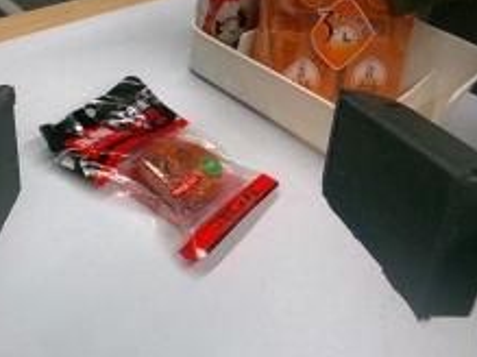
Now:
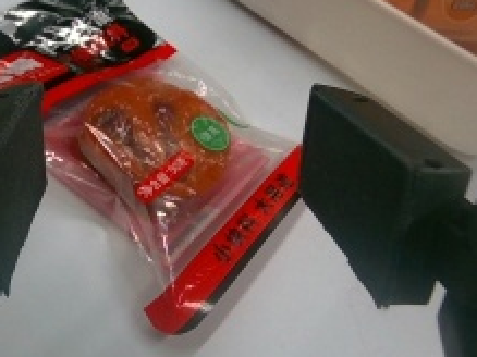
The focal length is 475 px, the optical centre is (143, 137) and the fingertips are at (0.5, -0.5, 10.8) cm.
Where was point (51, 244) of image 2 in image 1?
[126, 224]
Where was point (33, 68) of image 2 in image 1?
[108, 134]
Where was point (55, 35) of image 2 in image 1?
[117, 116]
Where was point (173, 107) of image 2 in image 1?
[188, 152]
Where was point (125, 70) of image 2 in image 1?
[159, 134]
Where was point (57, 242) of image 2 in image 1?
[129, 225]
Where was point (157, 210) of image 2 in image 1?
[184, 204]
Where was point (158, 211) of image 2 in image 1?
[184, 206]
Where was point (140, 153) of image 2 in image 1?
[172, 175]
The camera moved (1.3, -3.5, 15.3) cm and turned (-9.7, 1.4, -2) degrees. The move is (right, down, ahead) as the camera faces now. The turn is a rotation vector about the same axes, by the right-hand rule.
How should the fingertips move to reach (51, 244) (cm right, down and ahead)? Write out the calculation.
In image 1: (126, 224)
Lens distortion: small
Without the rotation = (126, 224) rotated by (9.7, -1.4, 2) degrees = (113, 142)
Disparity in y = 142 − 244 = -102 px
Pixels from centre = 142 − 137 = 5 px
Depth = (focal length × move down − pixels from centre × move ahead) ÷ disparity = (475 × (-3.5) − 5 × 15.3) ÷ (-102) = (-1662.5 − 76.5) ÷ (-102) = -1739 ÷ (-102) = 17.0 cm
Right of the camera = (x − centre x) × depth ÷ focal length = (51 − 143) × 17.0 ÷ 475 = -3.3 cm
Down from the camera = (y − centre y) × depth ÷ focal length = (244 − 137) × 17.0 ÷ 475 = 3.8 cm
Offset = (right, down, depth) − fingertips = (-3.3, 3.8, 17.0) − (0.5, -0.5, 10.8) = (-3.8, 4.3, 6.2) cm
Between the fingers? no
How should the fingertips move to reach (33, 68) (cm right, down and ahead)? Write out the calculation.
In image 1: (108, 134)
Lens distortion: small
Without the rotation = (108, 134) rotated by (9.7, -1.4, 2) degrees = (97, 51)
Disparity in x = 97 − 33 = 64 px
Pixels from centre = 97 − 143 = -46 px
Depth = (focal length × move right − pixels from centre × move ahead) ÷ disparity = (475 × 1.3 − (-46) × 15.3) ÷ 64 = (617.5 − (-703.8)) ÷ 64 = 1321.3 ÷ 64 = 20.6 cm
Right of the camera = (x − centre x) × depth ÷ focal length = (33 − 143) × 20.6 ÷ 475 = -4.8 cm
Down from the camera = (y − centre y) × depth ÷ focal length = (68 − 137) × 20.6 ÷ 475 = -3.0 cm
Offset = (right, down, depth) − fingertips = (-4.8, -3.0, 20.6) − (0.5, -0.5, 10.8) = (-5.3, -2.5, 9.8) cm
Between the fingers? no
